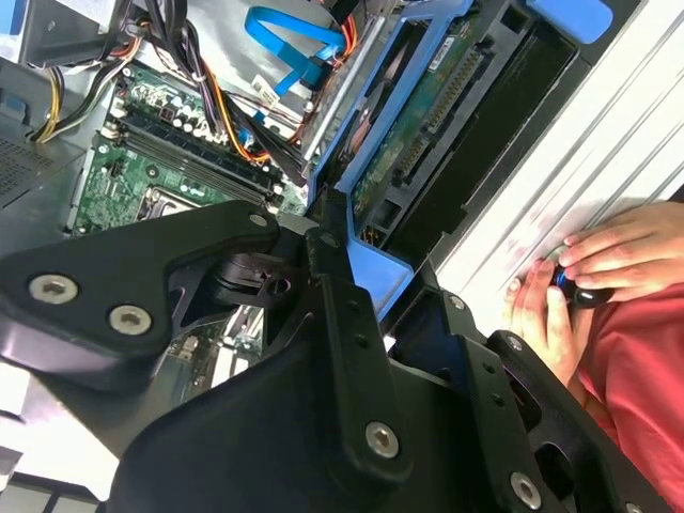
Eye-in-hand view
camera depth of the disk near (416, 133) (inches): 5.1
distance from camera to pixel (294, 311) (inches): 4.4
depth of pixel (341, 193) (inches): 6.4
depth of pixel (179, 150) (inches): 14.8
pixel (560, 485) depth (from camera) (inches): 3.6
